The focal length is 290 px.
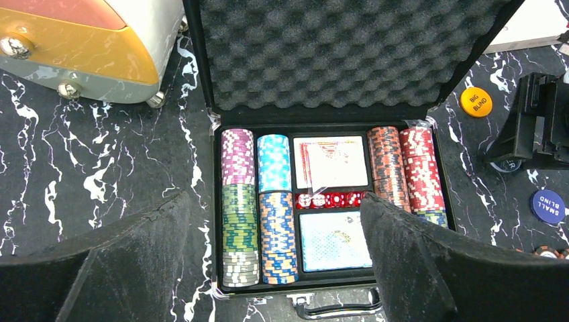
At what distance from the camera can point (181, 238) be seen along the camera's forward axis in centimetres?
13.5

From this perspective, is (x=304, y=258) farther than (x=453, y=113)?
No

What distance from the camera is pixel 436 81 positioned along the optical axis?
1.137 feet

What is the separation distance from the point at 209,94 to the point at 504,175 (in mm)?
423

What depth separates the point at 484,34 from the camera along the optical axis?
29.0 cm

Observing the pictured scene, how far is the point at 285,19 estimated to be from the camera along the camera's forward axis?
0.263m

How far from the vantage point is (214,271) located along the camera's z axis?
1.035ft

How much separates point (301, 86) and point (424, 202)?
202 mm

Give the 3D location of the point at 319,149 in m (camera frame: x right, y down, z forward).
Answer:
(0.051, -0.018, 0.369)

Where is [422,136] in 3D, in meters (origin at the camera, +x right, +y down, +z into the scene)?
(0.180, -0.034, 0.363)

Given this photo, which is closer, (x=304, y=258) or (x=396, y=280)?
(x=396, y=280)

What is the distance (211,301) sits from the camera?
0.340 m

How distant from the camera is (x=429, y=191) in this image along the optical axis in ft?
1.142

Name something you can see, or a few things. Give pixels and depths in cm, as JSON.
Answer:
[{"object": "red dice", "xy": [329, 200], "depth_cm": 35.5}, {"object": "chip rows", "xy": [239, 221], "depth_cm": 31.9}, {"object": "card decks", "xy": [333, 167], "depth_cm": 36.4}, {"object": "open briefcase", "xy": [335, 60], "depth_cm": 31.0}]

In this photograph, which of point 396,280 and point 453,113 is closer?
point 396,280

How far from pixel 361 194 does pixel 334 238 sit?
0.213ft

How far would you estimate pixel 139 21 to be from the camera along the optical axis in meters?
0.236

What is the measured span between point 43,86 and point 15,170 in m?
0.118
